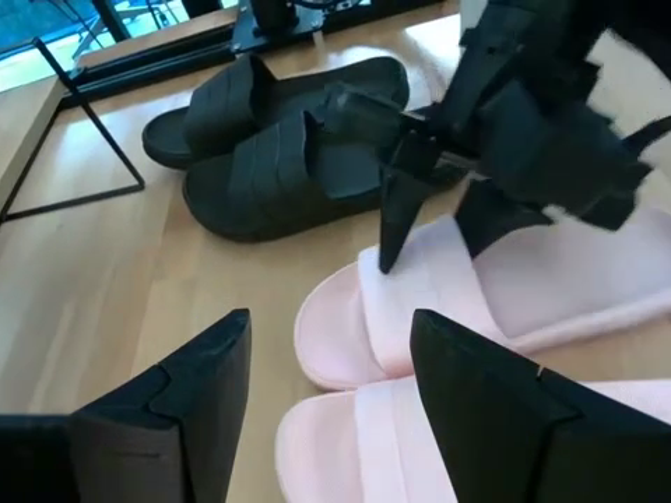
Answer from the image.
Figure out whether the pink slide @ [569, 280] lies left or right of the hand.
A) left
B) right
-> B) right
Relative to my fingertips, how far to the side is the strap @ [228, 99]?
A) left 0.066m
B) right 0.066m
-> A) left 0.066m
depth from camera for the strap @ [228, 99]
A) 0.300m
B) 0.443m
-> B) 0.443m
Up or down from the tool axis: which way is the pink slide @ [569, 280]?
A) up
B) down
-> B) down
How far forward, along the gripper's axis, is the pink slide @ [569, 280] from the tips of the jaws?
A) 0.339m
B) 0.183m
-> B) 0.183m
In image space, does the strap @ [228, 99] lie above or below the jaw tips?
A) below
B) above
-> B) above
